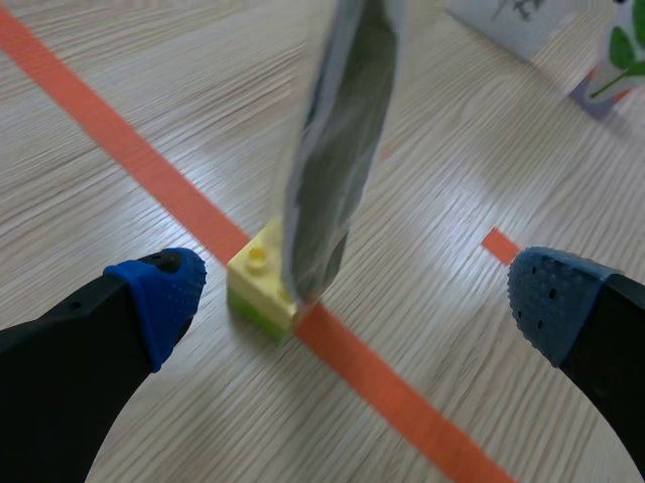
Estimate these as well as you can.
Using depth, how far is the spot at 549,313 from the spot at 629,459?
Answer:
Roughly 16.2 centimeters.
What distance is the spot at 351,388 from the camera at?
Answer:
Roughly 17.8 centimeters.
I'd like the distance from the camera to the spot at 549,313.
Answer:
Roughly 9.2 centimeters.
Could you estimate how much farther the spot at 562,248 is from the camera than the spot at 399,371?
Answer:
Roughly 6.2 centimeters.
